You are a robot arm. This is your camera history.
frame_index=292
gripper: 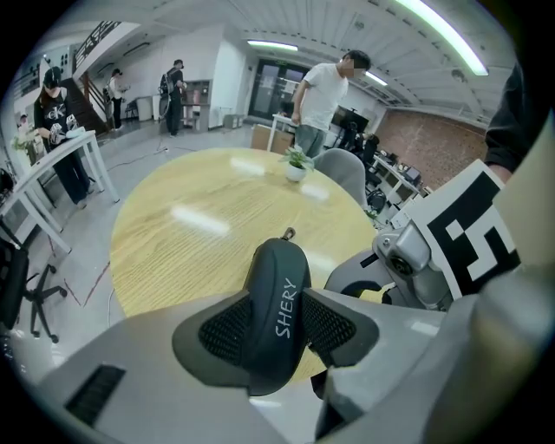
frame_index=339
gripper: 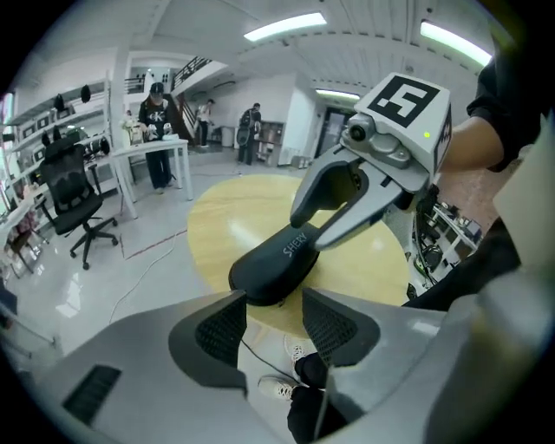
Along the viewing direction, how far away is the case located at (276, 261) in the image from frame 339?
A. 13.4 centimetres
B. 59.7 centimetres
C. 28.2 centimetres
A.
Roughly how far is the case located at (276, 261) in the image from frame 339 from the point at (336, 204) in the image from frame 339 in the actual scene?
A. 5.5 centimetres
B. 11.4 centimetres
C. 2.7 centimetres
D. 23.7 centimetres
B.
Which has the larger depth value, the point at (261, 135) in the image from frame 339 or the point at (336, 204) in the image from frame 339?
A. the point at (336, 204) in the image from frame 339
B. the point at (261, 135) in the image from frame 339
B.
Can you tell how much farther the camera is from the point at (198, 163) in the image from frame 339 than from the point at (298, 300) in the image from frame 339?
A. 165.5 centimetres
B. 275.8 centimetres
B.
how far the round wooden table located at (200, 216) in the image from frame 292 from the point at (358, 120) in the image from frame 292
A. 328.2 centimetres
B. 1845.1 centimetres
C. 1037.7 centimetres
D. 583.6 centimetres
D.
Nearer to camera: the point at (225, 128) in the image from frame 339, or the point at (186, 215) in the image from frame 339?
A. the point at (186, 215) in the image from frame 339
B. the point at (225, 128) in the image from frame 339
A.
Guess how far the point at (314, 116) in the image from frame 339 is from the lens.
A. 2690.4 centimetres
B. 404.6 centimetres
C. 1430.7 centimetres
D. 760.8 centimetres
B.
